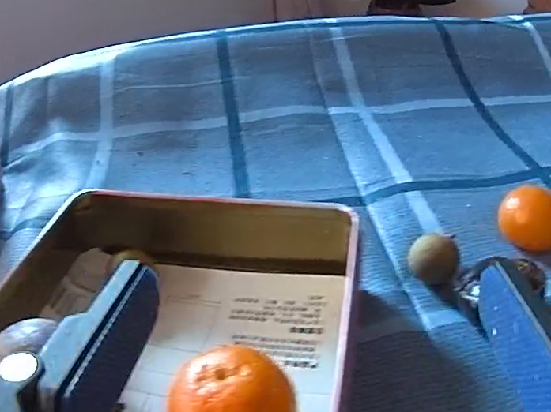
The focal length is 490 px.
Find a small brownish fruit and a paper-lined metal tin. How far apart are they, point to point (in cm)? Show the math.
Small brownish fruit: pixel (433, 258), depth ≈ 22.5 cm
Paper-lined metal tin: pixel (342, 357), depth ≈ 14.3 cm
Difference across the image ≈ 5.0 cm
Depth difference = 22.5 − 14.3 = 8.2 cm
Distance = √(difference across the image² + depth difference²) = √(5.0² + 8.2²) = 9.6 cm
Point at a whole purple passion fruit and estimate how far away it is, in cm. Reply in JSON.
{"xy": [18, 341], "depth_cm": 14.0}
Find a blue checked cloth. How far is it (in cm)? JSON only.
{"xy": [330, 104], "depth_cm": 38.9}
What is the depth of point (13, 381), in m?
0.067
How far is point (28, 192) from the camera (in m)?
0.310
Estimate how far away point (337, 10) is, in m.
2.479
